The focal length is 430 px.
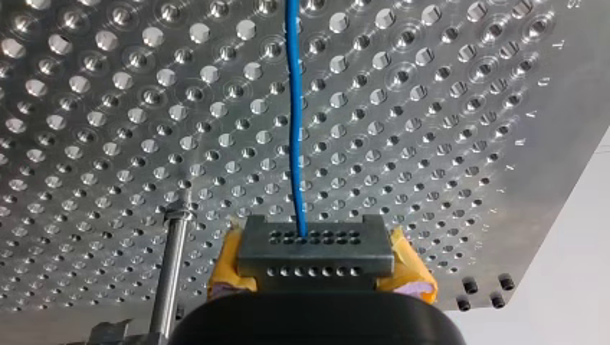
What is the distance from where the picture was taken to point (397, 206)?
283mm

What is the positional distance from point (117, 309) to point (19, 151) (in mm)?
171

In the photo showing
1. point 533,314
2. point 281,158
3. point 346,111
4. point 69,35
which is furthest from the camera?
point 533,314

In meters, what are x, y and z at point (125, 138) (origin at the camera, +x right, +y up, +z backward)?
(-0.095, 0.024, -0.228)

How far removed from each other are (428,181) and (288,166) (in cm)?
8.8

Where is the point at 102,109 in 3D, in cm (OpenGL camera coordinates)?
(-10.0, 3.7, -21.4)

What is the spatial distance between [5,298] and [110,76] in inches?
9.29

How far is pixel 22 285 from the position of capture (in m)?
0.32

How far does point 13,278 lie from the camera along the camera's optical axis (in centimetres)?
31.4

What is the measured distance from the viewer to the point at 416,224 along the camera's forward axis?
0.981 ft

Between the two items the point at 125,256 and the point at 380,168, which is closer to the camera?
the point at 380,168

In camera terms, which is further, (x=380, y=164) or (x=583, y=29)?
(x=380, y=164)

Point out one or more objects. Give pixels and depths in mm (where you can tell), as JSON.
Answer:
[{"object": "metal rod", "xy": [174, 265], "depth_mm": 250}, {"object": "thin blue cable", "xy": [297, 130]}]

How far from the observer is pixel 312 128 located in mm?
232

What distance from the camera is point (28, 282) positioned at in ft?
1.04

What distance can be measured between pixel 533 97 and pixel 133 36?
19.8 cm

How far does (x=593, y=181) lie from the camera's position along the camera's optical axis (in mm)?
725

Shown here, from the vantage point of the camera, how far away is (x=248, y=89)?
0.21 m
